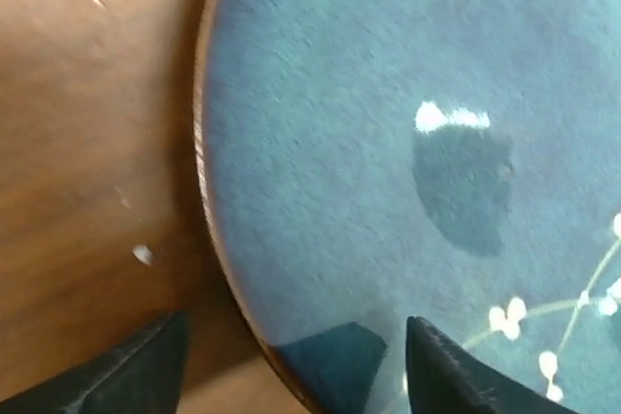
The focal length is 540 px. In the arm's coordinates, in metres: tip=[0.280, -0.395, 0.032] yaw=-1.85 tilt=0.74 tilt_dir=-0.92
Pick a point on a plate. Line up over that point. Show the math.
Plate: at (474, 113)
Spot straight below the gripper: (280, 315)
Offset right in the image ≈ 0.066 m
Offset up in the image ≈ 0.056 m
Image right, in the arm's axes = (cos(yaw), sin(yaw)) = (cos(-1.85), sin(-1.85)) = (-0.276, -0.961)
Image up, in the arm's axes = (-sin(yaw), cos(yaw)) = (0.961, -0.276)
Move = offset right × image right + offset up × image up = 0.066 × (-0.276, -0.961) + 0.056 × (0.961, -0.276) = (0.036, -0.079) m
Goal = tip + move = (0.280, -0.395) + (0.036, -0.079) = (0.316, -0.474) m
Distance to move = √(0.036² + (-0.079)²) = 0.087 m
Lined up before the move (within 0.02 m)? 0.087 ≥ 0.02, so no
